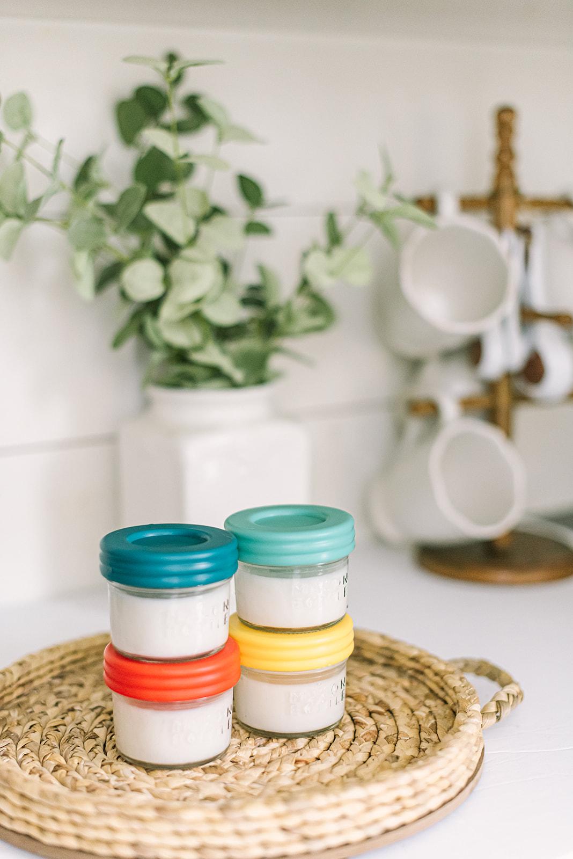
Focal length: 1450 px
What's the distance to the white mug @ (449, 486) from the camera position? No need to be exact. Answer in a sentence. It's roughly 1.15 m from the lens.
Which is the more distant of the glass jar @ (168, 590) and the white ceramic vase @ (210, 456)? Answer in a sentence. The white ceramic vase is the farther one.
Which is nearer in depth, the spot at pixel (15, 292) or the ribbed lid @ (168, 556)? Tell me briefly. The ribbed lid @ (168, 556).
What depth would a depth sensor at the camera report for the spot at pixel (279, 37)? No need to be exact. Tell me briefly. 1.07 m or so.
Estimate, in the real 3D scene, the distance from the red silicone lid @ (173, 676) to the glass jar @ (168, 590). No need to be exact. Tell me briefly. Around 0.04 m, point to point.
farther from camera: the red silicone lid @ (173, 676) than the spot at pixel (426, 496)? no
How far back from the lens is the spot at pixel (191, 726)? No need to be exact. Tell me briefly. Around 0.70 m.
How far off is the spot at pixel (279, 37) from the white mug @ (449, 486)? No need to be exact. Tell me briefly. Around 0.37 m, point to point.
